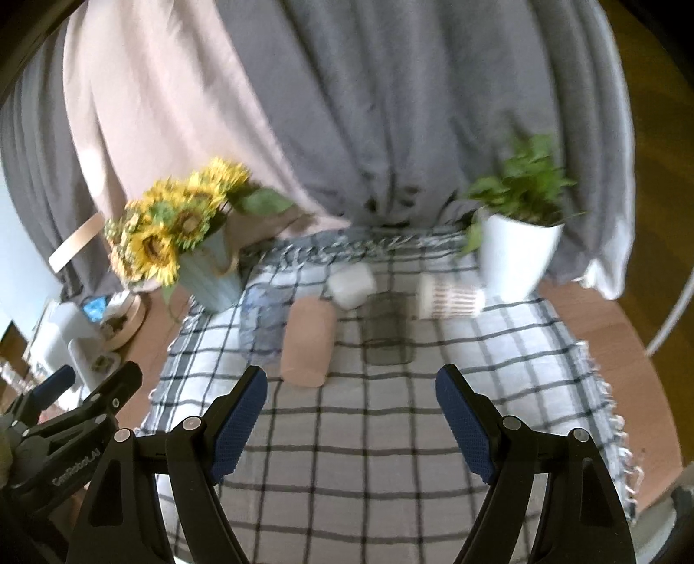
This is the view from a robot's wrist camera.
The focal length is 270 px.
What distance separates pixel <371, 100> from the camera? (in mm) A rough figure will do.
360 mm
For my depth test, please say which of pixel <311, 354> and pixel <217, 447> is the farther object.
pixel <311, 354>
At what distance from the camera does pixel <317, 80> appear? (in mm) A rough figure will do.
320 mm
